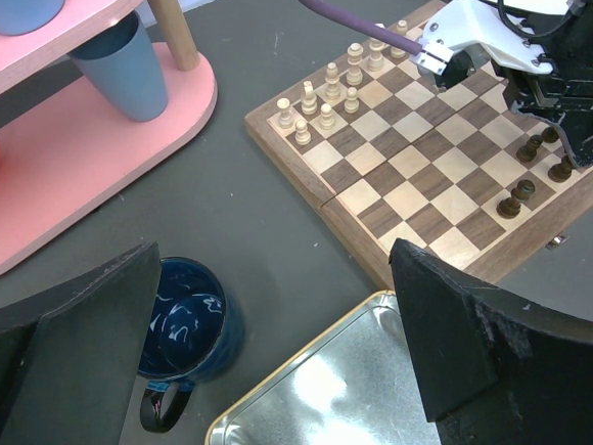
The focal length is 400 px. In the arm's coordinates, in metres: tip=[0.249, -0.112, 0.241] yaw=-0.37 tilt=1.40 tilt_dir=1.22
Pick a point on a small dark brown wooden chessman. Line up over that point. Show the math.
Small dark brown wooden chessman: pixel (507, 207)
Spot straight below the gripper: (310, 344)
Gap right in the picture ≈ 0.171 m
Gap up in the picture ≈ 0.108 m
Picture right, in the arm's axes = (cos(yaw), sin(yaw)) = (cos(-0.37), sin(-0.37)) = (0.932, -0.362)
Picture up, in the arm's axes = (-sin(yaw), cos(yaw)) = (0.362, 0.932)
Move = gap right × picture right + gap up × picture up = 0.171 × (0.932, -0.362) + 0.108 × (0.362, 0.932) = (0.198, 0.039) m
New position = tip + move = (0.249, -0.112) + (0.198, 0.039) = (0.447, -0.073) m
Length of the move = √(0.198² + 0.039²) = 0.202 m
Lined up before moving (within 0.02 m)? 0.202 ≥ 0.02, so no
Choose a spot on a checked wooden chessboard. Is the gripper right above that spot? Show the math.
Checked wooden chessboard: pixel (416, 168)
Spot straight below the gripper: (310, 344)
Gap right in the picture ≈ 0.107 m
Gap up in the picture ≈ 0.162 m
Picture right, in the arm's axes = (cos(yaw), sin(yaw)) = (cos(-0.37), sin(-0.37)) = (0.932, -0.362)
Picture up, in the arm's axes = (-sin(yaw), cos(yaw)) = (0.362, 0.932)
Move = gap right × picture right + gap up × picture up = 0.107 × (0.932, -0.362) + 0.162 × (0.362, 0.932) = (0.158, 0.112) m
New position = tip + move = (0.249, -0.112) + (0.158, 0.112) = (0.407, 0.000) m
Length of the move = √(0.158² + 0.112²) = 0.194 m
Lined up (within 0.02 m)? 0.194 ≥ 0.02, so no
